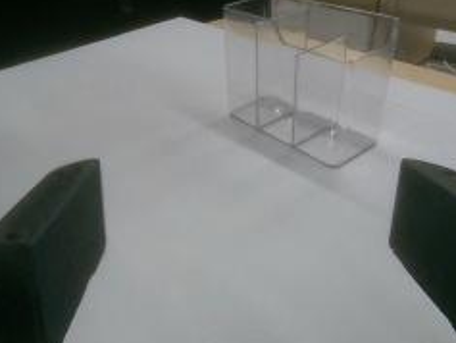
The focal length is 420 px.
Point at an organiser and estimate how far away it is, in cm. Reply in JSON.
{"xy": [322, 118], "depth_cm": 30.5}
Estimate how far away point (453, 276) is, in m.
0.073
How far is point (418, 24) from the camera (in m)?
1.611
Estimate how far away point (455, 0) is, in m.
1.496
